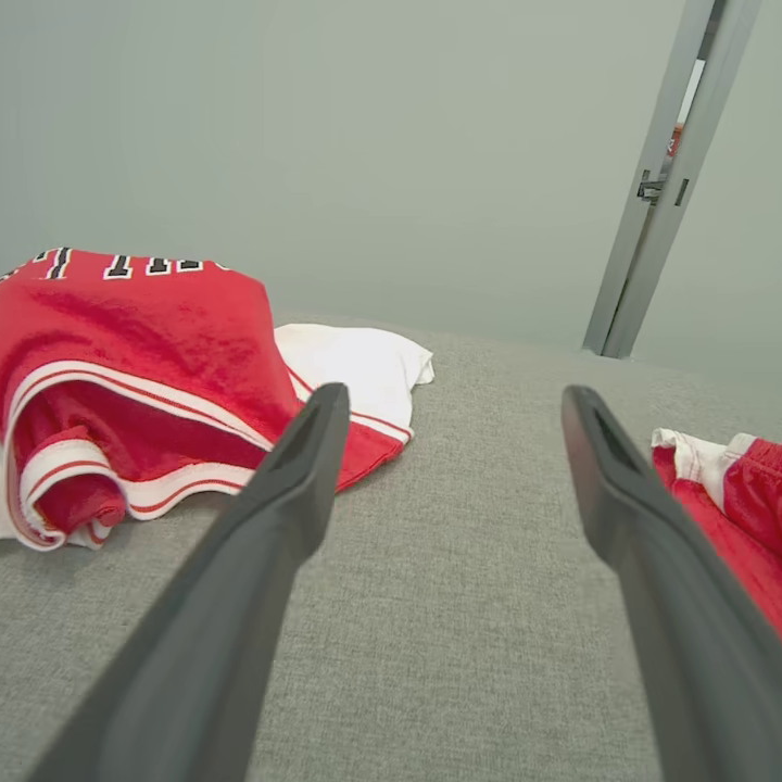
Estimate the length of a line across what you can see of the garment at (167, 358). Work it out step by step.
Actual span ≈ 13.3 cm
Edges: (152, 517), (177, 259)
Span in the image = √((177 - 152)² + (517 - 259)²) = 259 px
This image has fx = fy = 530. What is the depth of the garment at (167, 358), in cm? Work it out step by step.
Distance = focal length · actual span / span in the image = 530 · 13.3 / 259 = 27.2 cm
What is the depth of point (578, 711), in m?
0.199
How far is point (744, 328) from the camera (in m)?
0.769
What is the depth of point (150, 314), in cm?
26.5
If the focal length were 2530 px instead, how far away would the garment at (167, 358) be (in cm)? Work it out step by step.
Distance = focal length · actual span / span in the image = 2530 · 13.3 / 259 = 129.9 cm
